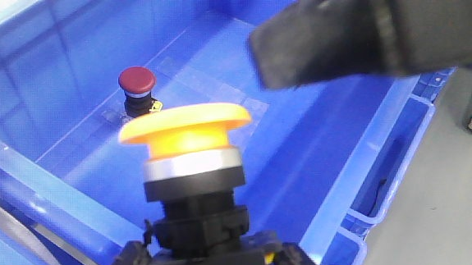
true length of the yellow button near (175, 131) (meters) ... 0.037
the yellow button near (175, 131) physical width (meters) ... 0.012
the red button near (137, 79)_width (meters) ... 0.038
